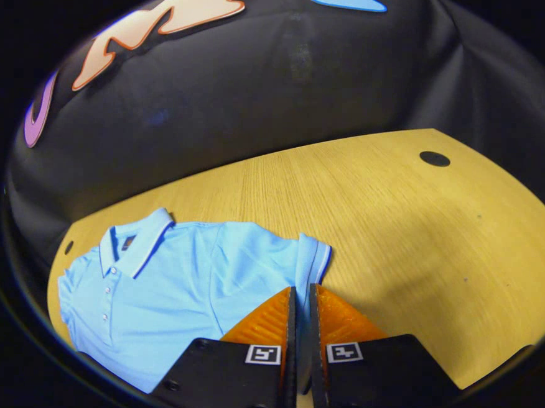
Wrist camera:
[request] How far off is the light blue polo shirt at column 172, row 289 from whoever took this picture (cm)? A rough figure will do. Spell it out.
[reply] Seventeen centimetres
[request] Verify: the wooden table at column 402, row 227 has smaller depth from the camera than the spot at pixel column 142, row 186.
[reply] Yes
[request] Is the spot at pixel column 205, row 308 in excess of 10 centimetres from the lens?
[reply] Yes
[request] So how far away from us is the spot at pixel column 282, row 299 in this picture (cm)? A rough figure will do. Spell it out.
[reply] Twelve centimetres
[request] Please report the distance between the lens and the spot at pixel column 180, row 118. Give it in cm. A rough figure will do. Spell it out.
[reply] Twenty-eight centimetres
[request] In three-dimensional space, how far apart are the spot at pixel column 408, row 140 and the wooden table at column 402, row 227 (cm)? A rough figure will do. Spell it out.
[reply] Twenty-six centimetres
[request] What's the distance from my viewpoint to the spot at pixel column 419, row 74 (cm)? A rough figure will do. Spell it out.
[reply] Twenty-six centimetres
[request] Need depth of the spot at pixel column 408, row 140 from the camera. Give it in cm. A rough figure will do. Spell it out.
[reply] Thirty centimetres
